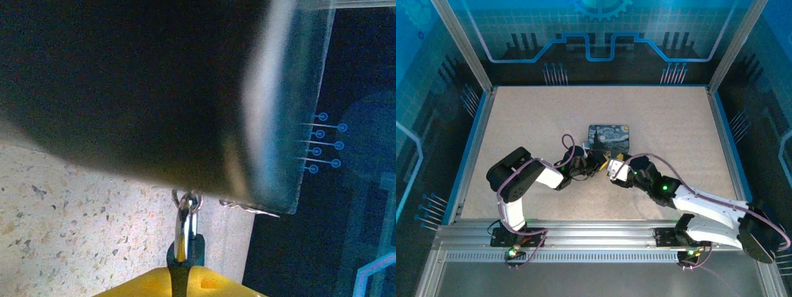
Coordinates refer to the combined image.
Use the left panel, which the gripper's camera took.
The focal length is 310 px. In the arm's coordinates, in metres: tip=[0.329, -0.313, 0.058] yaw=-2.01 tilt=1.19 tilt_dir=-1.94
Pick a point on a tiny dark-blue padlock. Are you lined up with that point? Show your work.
Tiny dark-blue padlock: pixel (186, 249)
Where the gripper would land, going straight down: (60, 248)
Offset right in the picture ~ 0.007 m
Offset up in the picture ~ 0.009 m
Picture right, in the arm's axes = (cos(yaw), sin(yaw)) = (cos(-2.01), sin(-2.01)) = (-0.425, -0.905)
Picture up, in the arm's axes = (-sin(yaw), cos(yaw)) = (0.905, -0.425)
Move = offset right * picture right + offset up * picture up = 0.007 * (-0.425, -0.905) + 0.009 * (0.905, -0.425) = (0.005, -0.010) m
Goal = tip + move = (0.329, -0.313) + (0.005, -0.010) = (0.334, -0.323) m
Distance to move = sqrt(0.005**2 + (-0.010)**2) = 0.011 m
Lined up (within 0.02 m)? 0.011 < 0.02, so yes
